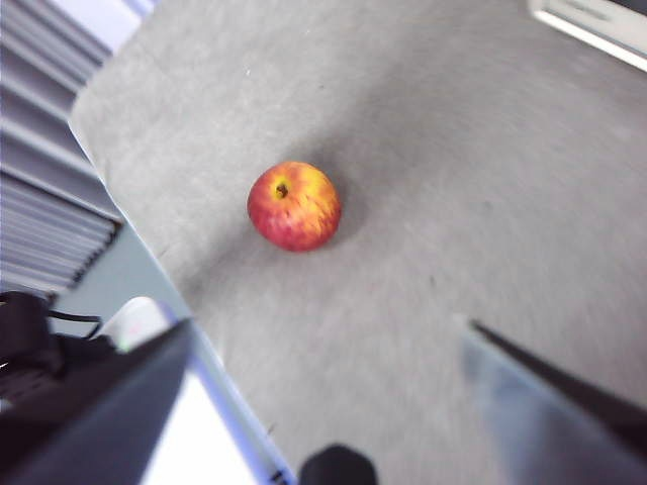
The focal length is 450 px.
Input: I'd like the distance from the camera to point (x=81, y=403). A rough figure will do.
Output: approximately 8 centimetres
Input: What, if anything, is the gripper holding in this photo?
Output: Nothing
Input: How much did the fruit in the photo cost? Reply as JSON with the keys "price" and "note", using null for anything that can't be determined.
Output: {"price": null, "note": "The photo doesn't show what the fruit cost, so I can't tell."}
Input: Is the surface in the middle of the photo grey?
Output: Yes, it's grey
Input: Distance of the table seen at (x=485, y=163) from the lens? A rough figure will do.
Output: approximately 37 centimetres
